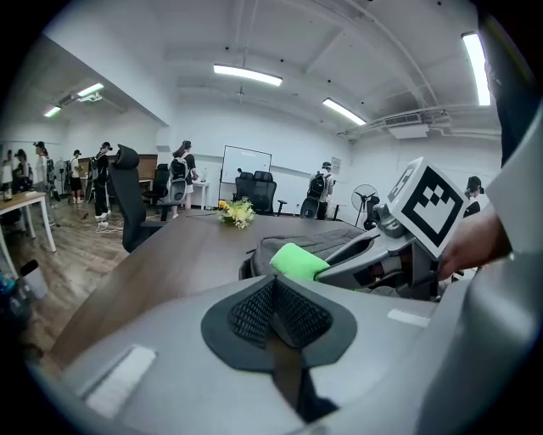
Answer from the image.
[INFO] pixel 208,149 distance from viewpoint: 2.83 m
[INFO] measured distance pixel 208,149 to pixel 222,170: 0.75 m
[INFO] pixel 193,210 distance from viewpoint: 0.68 m
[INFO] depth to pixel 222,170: 2.80 m
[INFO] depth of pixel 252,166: 3.01 m
